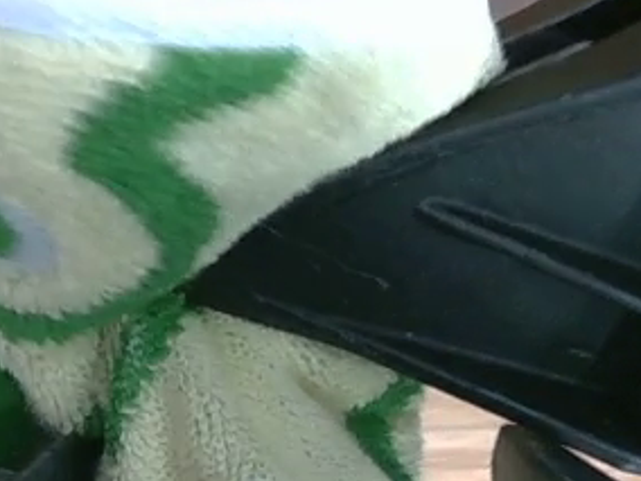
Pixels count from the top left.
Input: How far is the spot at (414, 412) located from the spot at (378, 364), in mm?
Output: 14 millimetres
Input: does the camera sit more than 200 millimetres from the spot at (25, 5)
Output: no
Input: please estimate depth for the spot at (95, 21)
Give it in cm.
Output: 9.2 centimetres
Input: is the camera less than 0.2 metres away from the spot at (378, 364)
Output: yes
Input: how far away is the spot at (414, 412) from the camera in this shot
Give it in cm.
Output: 13.9 centimetres
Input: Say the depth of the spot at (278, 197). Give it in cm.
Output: 11.1 centimetres
